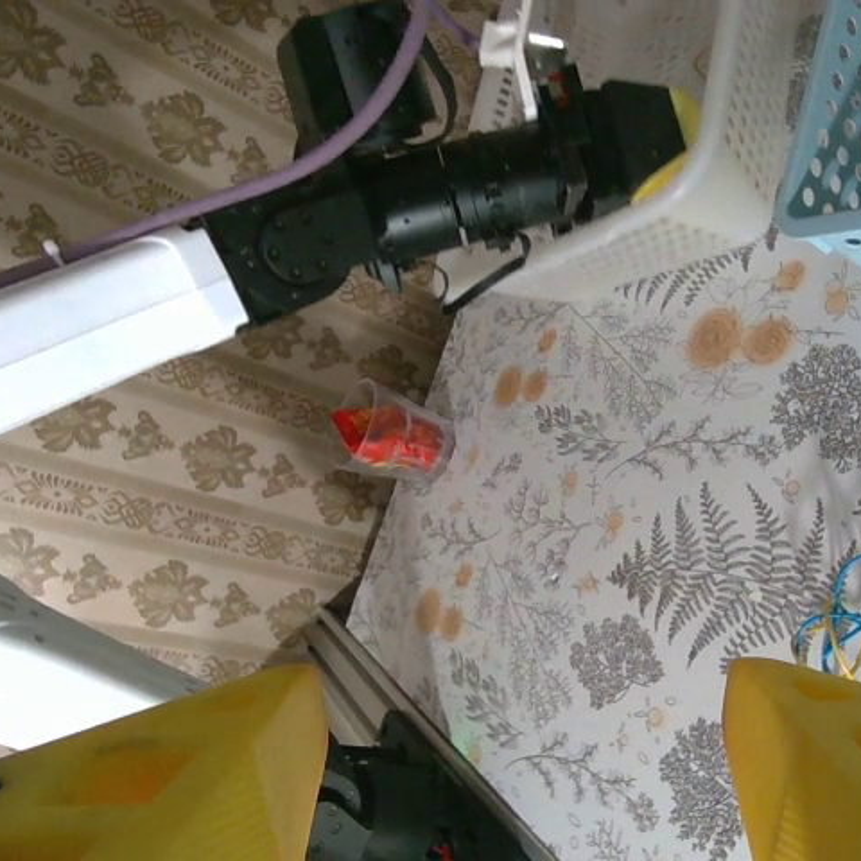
For the gripper to avoid the white basket at 723,52, is the correct image-space direction down or up?
down
Should the gripper translate right or left in the image frame to decrease separation from the white basket at 723,52?
right
After a forward step of 20 centimeters, would the gripper's fingertips sit short of the white basket at 723,52?
yes
